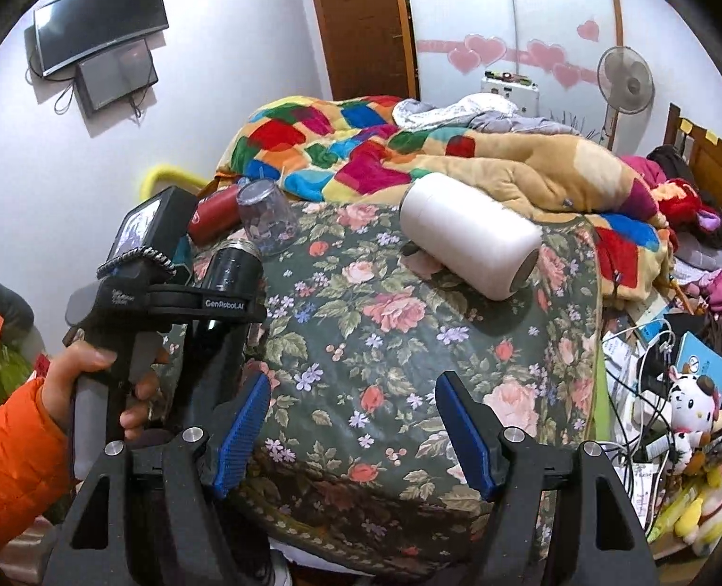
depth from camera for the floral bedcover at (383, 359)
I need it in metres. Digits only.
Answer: 0.249
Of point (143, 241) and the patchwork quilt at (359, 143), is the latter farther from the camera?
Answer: Yes.
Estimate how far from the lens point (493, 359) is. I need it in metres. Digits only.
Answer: 0.231
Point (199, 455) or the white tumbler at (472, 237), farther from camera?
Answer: white tumbler at (472, 237)
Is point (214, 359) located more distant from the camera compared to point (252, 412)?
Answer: Yes.
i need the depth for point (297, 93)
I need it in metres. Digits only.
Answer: 2.036
